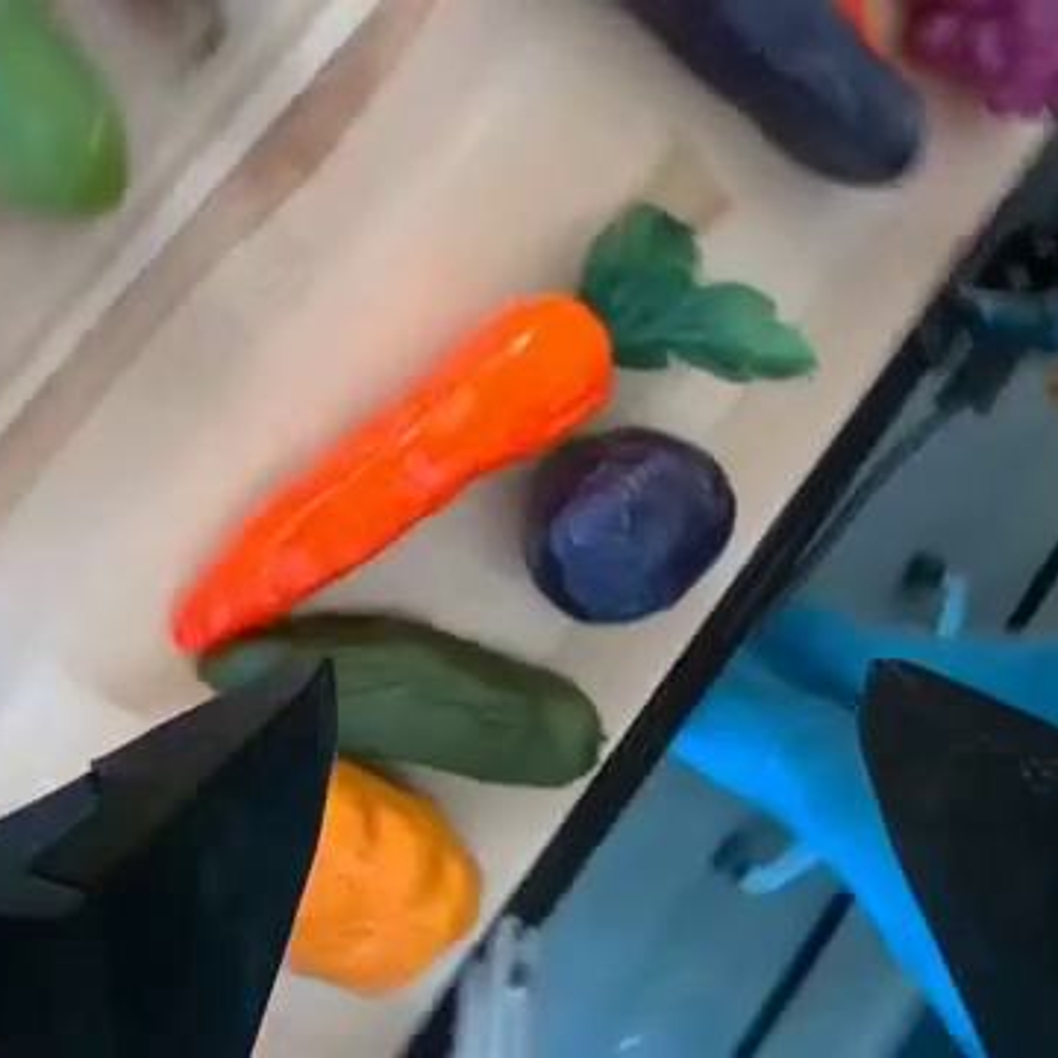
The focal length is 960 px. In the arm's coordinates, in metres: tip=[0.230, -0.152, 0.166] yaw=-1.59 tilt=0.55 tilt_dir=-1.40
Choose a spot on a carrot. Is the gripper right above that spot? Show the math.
Carrot: at (395, 468)
Spot straight below the gripper: (228, 469)
Gap right in the picture ≈ 0.028 m
Gap up in the picture ≈ 0.005 m
Picture right, in the arm's axes = (cos(yaw), sin(yaw)) = (cos(-1.59), sin(-1.59)) = (-0.019, -1.000)
Picture up, in the arm's axes = (-sin(yaw), cos(yaw)) = (1.000, -0.019)
Move = gap right × picture right + gap up × picture up = 0.028 × (-0.019, -1.000) + 0.005 × (1.000, -0.019) = (0.004, -0.028) m
Target = tip + move = (0.230, -0.152) + (0.004, -0.028) = (0.234, -0.180) m
Length of the move = √(0.004² + (-0.028)²) = 0.028 m
Lined up (within 0.02 m)? 0.028 ≥ 0.02, so no
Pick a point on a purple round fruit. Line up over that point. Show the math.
Purple round fruit: at (633, 527)
Spot straight below the gripper: (228, 469)
Gap right in the picture ≈ 0.103 m
Gap up in the picture ≈ -0.021 m
Picture right, in the arm's axes = (cos(yaw), sin(yaw)) = (cos(-1.59), sin(-1.59)) = (-0.019, -1.000)
Picture up, in the arm's axes = (-sin(yaw), cos(yaw)) = (1.000, -0.019)
Move = gap right × picture right + gap up × picture up = 0.103 × (-0.019, -1.000) + (-0.021) × (1.000, -0.019) = (-0.023, -0.103) m
Target = tip + move = (0.230, -0.152) + (-0.023, -0.103) = (0.207, -0.255) m
Length of the move = √((-0.023)² + (-0.103)²) = 0.106 m
Lined up already (within 0.02 m)? 0.106 ≥ 0.02, so no
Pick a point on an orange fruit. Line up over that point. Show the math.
Orange fruit: at (368, 880)
Spot straight below the gripper: (228, 469)
Gap right in the picture ≈ 0.016 m
Gap up in the picture ≈ -0.107 m
Picture right, in the arm's axes = (cos(yaw), sin(yaw)) = (cos(-1.59), sin(-1.59)) = (-0.019, -1.000)
Picture up, in the arm's axes = (-sin(yaw), cos(yaw)) = (1.000, -0.019)
Move = gap right × picture right + gap up × picture up = 0.016 × (-0.019, -1.000) + (-0.107) × (1.000, -0.019) = (-0.107, -0.014) m
Target = tip + move = (0.230, -0.152) + (-0.107, -0.014) = (0.123, -0.166) m
Length of the move = √((-0.107)² + (-0.014)²) = 0.108 m
Lined up already (within 0.02 m)? 0.108 ≥ 0.02, so no
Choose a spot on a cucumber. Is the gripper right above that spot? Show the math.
Cucumber: at (424, 700)
Spot straight below the gripper: (228, 469)
Gap right in the picture ≈ 0.042 m
Gap up in the picture ≈ -0.068 m
Picture right, in the arm's axes = (cos(yaw), sin(yaw)) = (cos(-1.59), sin(-1.59)) = (-0.019, -1.000)
Picture up, in the arm's axes = (-sin(yaw), cos(yaw)) = (1.000, -0.019)
Move = gap right × picture right + gap up × picture up = 0.042 × (-0.019, -1.000) + (-0.068) × (1.000, -0.019) = (-0.069, -0.041) m
Target = tip + move = (0.230, -0.152) + (-0.069, -0.041) = (0.161, -0.193) m
Length of the move = √((-0.069)² + (-0.041)²) = 0.080 m
Lined up (within 0.02 m)? 0.080 ≥ 0.02, so no
